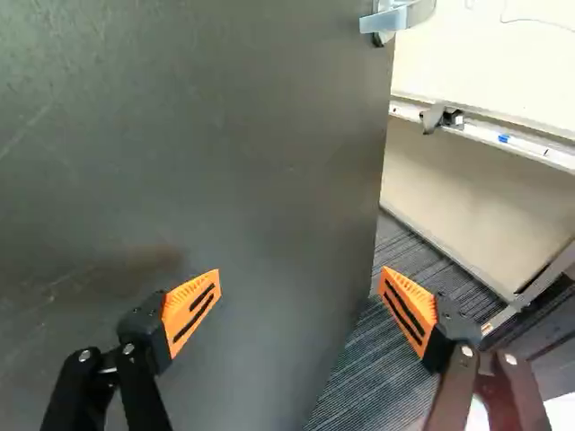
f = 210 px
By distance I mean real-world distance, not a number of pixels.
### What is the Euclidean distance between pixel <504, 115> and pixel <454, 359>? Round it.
0.81 meters

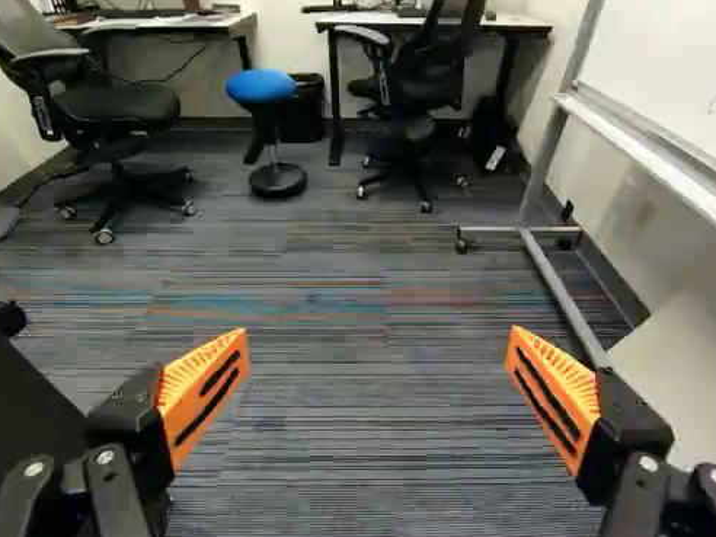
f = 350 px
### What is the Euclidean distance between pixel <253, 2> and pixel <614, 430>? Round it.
2.64 meters

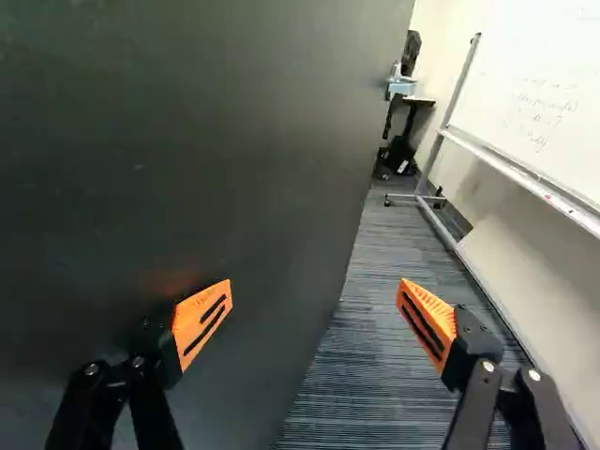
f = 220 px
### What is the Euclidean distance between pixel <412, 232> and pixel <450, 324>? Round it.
1.79 meters

